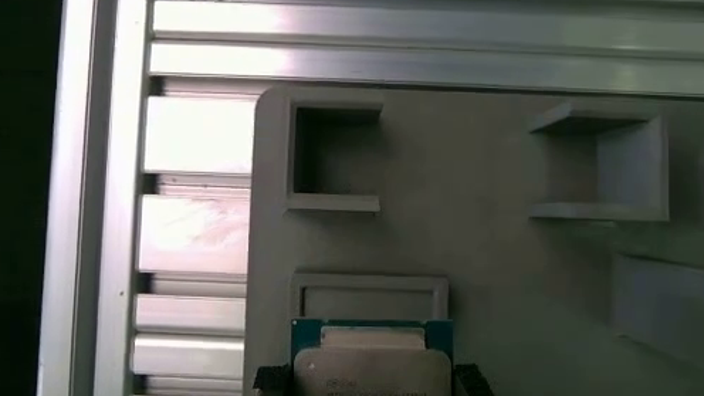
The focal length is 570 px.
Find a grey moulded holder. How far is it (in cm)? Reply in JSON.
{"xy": [605, 154], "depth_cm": 21.3}
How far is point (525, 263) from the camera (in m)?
0.218
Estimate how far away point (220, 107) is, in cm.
22.9
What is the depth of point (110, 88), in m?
0.230
